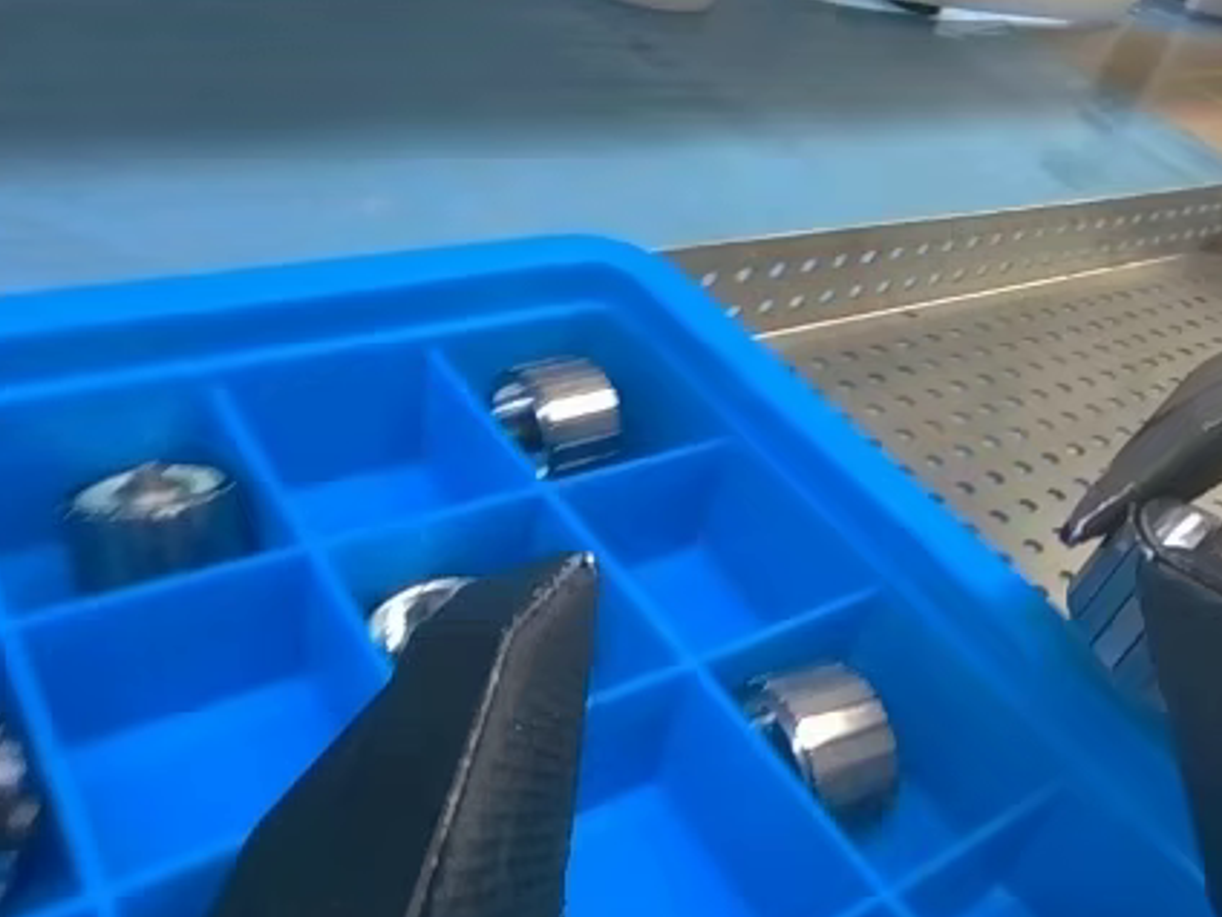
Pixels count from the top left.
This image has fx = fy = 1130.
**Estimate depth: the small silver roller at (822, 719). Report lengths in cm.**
Approximately 21.9 cm

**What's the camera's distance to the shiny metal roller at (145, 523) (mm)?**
Approximately 225 mm

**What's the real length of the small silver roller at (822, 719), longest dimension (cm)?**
Approximately 3.2 cm

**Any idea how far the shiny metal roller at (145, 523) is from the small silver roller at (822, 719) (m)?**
Approximately 0.141 m

